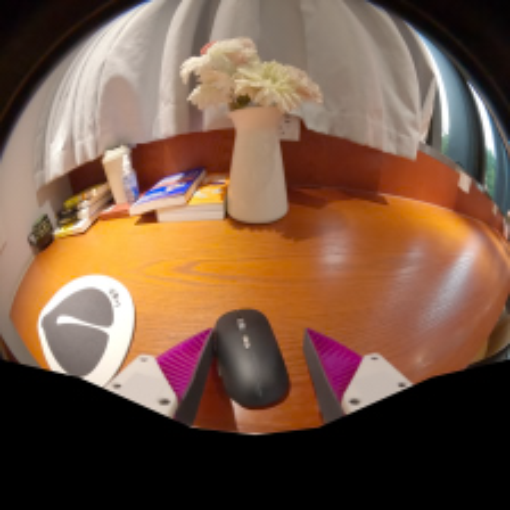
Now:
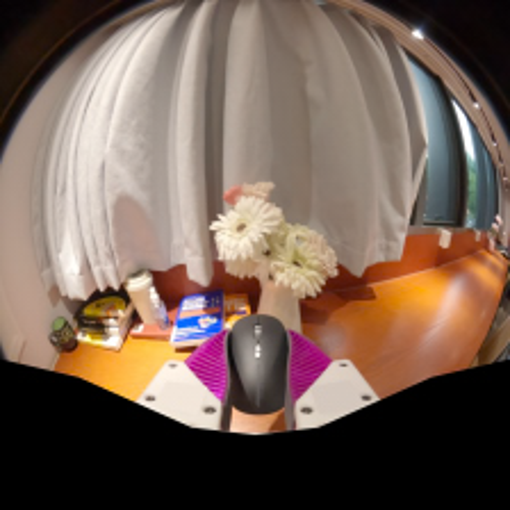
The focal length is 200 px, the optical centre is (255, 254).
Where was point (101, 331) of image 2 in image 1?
[74, 217]
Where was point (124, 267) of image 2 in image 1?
[103, 138]
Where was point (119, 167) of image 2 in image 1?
[116, 59]
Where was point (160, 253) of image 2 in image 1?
[142, 126]
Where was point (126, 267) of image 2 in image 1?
[105, 139]
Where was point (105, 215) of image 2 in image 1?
[97, 94]
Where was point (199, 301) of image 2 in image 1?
[176, 177]
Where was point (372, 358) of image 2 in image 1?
[382, 255]
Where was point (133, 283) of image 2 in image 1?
[109, 153]
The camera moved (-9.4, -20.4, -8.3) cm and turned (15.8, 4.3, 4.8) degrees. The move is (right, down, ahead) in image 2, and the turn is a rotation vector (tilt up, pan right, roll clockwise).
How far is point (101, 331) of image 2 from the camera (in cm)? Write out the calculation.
In image 1: (74, 217)
Lens distortion: too large to triangulate
Estimated depth ≈ 44.6 cm
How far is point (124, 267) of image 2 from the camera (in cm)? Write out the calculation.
In image 1: (103, 138)
Lens distortion: too large to triangulate
Estimated depth ≈ 43.8 cm
